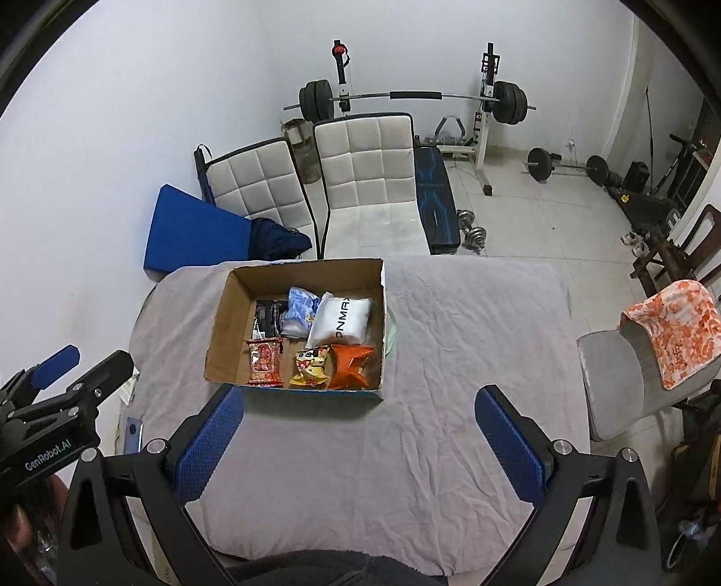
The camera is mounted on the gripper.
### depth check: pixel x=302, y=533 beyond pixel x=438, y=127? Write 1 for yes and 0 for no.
0

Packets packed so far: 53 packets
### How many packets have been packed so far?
53 packets

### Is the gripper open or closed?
It is open.

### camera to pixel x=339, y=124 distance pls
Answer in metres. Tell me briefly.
Approximately 0.944 m.

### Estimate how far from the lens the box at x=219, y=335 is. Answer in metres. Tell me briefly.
About 0.517 m from the camera.

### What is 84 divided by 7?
84 divided by 7 is 12.

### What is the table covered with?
The table is covered with a wrinkled grey cloth.

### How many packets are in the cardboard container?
There are five packets in it.

